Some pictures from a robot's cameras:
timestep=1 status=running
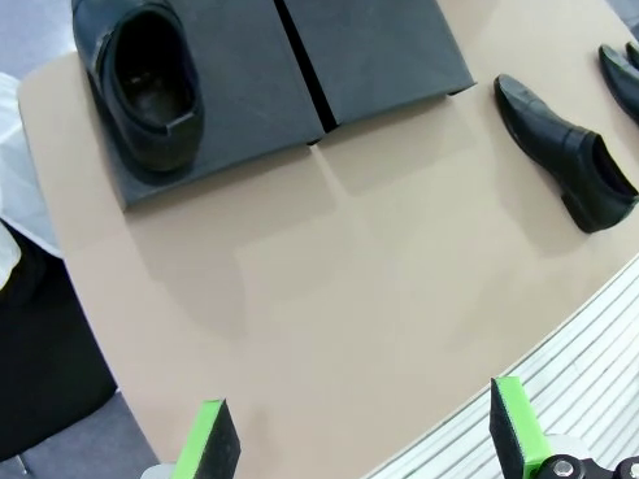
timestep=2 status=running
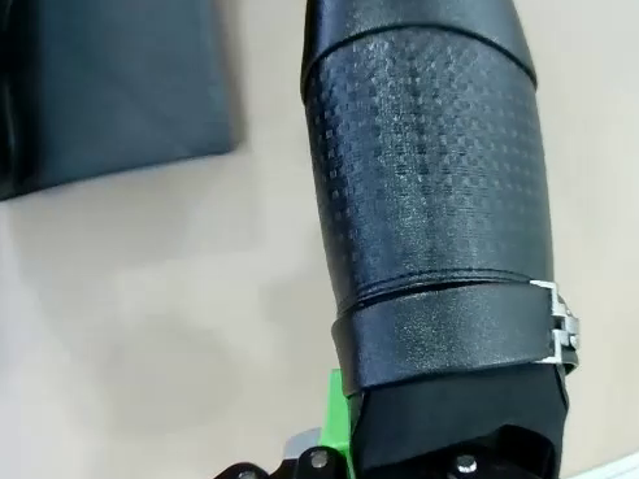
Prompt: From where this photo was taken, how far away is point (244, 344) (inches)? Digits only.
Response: 13.8

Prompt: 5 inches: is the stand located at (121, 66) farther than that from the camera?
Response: yes

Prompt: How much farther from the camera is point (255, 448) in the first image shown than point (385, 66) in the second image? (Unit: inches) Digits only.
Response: 12.3

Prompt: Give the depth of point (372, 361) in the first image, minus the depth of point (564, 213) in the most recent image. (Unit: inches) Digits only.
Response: 5.6

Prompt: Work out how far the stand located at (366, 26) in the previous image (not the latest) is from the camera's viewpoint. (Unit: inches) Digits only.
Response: 20.5

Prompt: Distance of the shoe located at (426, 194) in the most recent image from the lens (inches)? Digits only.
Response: 4.4

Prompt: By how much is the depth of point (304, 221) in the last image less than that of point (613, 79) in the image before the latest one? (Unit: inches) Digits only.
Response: 15.8

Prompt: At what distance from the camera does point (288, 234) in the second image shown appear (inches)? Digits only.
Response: 13.5

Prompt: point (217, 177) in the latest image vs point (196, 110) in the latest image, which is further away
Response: point (217, 177) in the latest image

